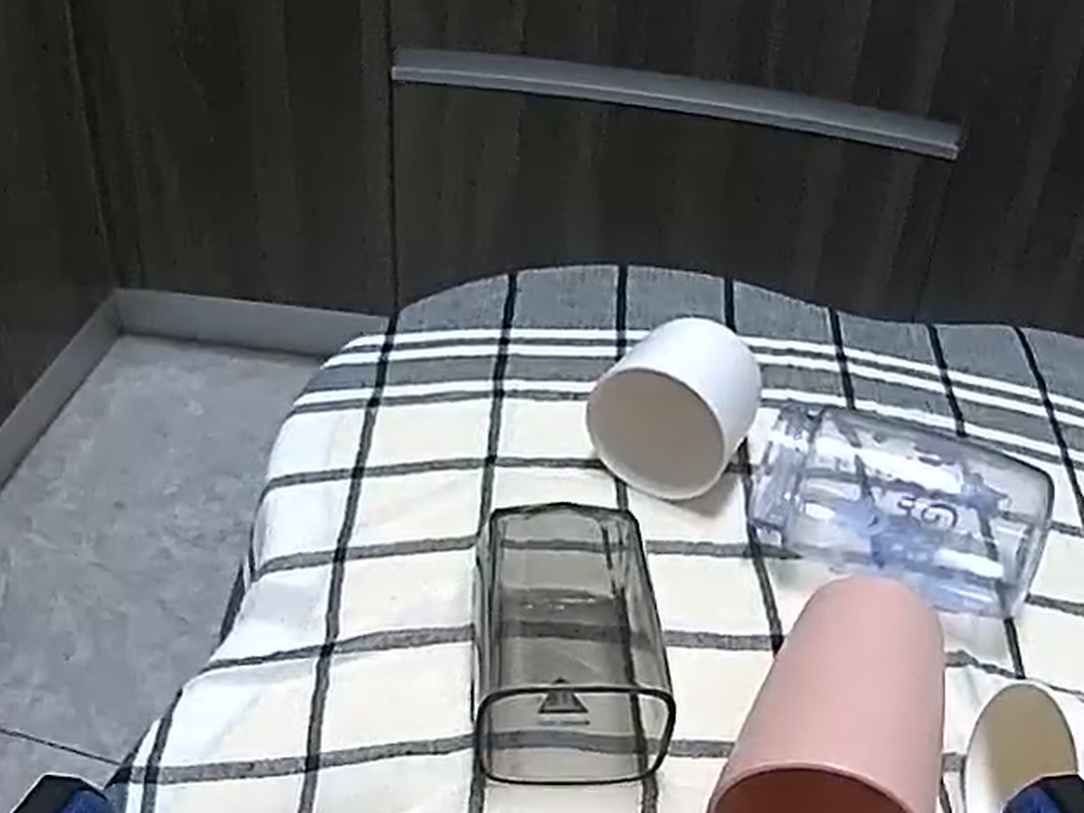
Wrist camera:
(1) Is the smoky square tumbler less than 100 millimetres wide?
Solution: Yep.
(2) The smoky square tumbler is fixed in place; which horizontal direction should the pink cup be shifted to reach it?
Solution: Left.
